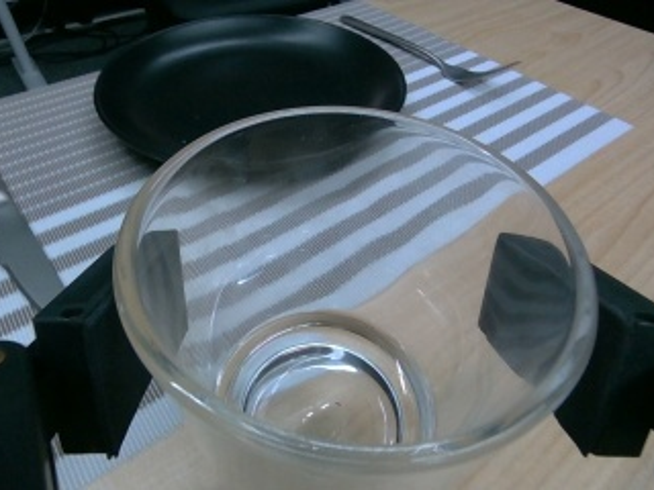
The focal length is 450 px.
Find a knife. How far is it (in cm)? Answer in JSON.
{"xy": [3, 219], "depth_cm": 24.4}
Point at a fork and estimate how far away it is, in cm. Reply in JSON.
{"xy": [430, 56], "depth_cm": 38.6}
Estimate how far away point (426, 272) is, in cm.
12.3
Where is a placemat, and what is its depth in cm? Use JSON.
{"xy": [514, 123], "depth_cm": 32.2}
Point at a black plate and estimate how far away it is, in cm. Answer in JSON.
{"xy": [248, 70], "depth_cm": 34.9}
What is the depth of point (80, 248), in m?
0.24
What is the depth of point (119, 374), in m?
0.07
